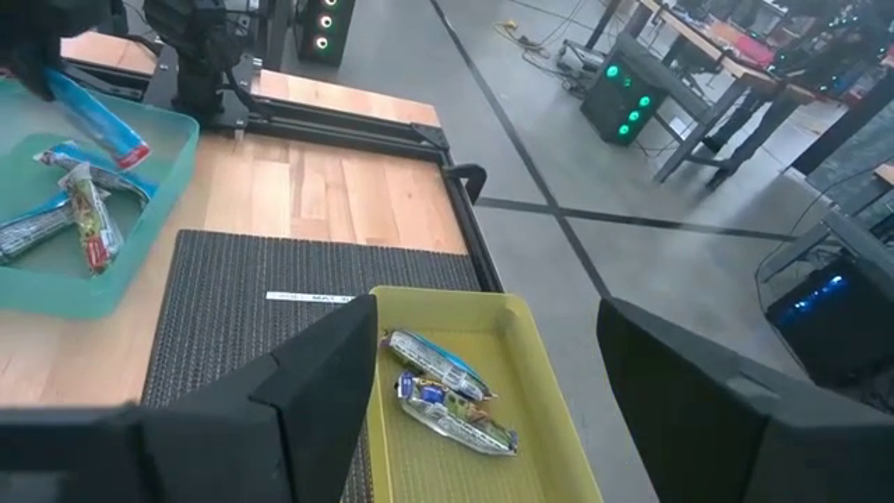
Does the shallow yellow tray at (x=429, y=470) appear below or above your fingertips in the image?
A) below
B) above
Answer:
A
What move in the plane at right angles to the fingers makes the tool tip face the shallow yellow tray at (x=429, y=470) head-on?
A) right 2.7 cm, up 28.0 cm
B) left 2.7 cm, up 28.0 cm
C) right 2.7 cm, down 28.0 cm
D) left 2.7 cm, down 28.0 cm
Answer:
D
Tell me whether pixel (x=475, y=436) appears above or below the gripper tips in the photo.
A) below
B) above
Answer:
A
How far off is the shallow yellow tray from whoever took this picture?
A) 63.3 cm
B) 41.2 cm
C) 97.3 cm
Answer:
B
